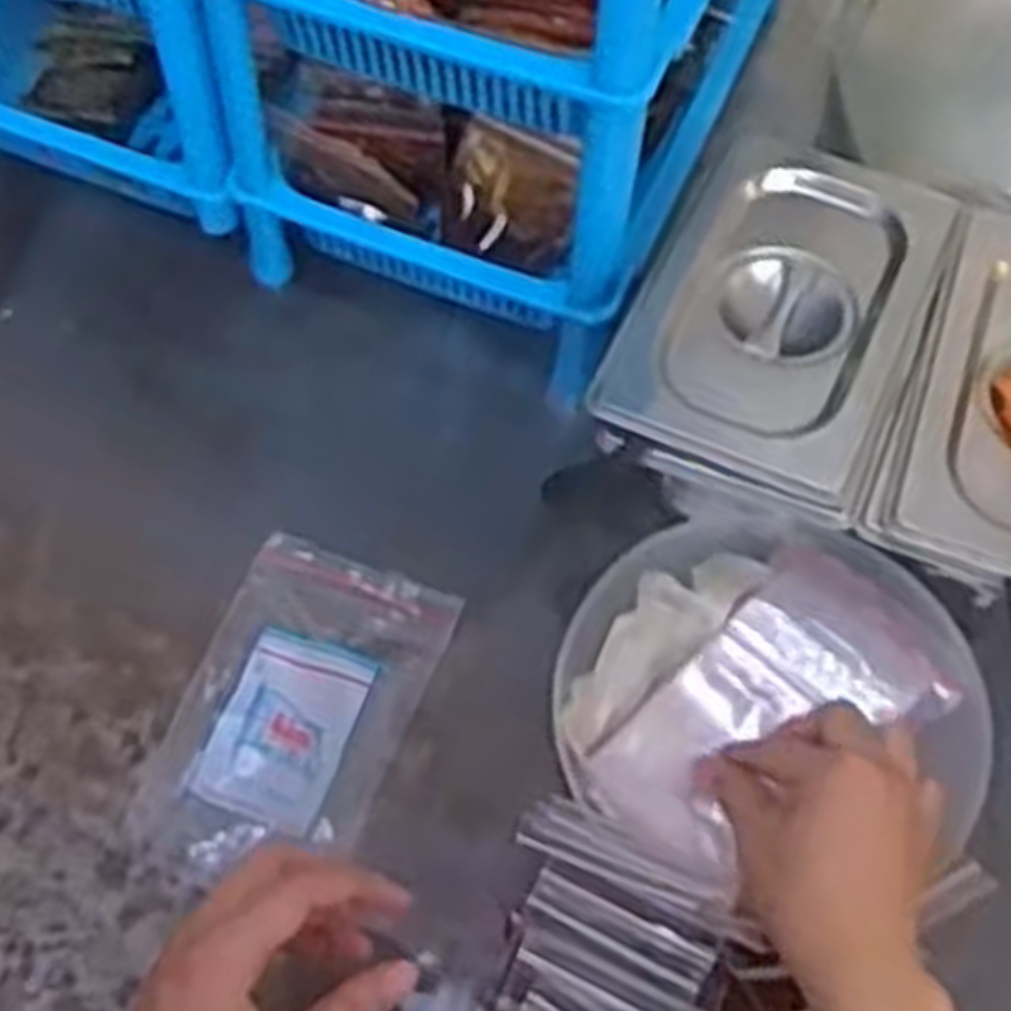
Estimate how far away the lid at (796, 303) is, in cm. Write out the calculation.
Edge pixels: (834, 156), (708, 476)
True span ≈ 14.7 cm
Apparent span = √((834 − 708)² + (476 − 156)²) = 344 px
Focal length ≈ 1480 px
Depth = focal length × true span ÷ apparent span = 1480 × 14.7 ÷ 344 = 63.2 cm
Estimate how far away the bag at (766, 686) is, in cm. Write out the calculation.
Edge pixels: (895, 597), (659, 850)
True span ≈ 13.9 cm
Apparent span = √((895 − 659)² + (850 − 597)²) = 346 px
Depth = focal length × true span ÷ apparent span = 1480 × 13.9 ÷ 346 = 59.5 cm
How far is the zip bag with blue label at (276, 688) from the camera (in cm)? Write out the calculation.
Edge pixels: (346, 559), (198, 886)
True span ≈ 15.6 cm
Apparent span = √((346 − 198)² + (886 − 559)²) = 359 px
Depth = focal length × true span ÷ apparent span = 1480 × 15.6 ÷ 359 = 64.3 cm
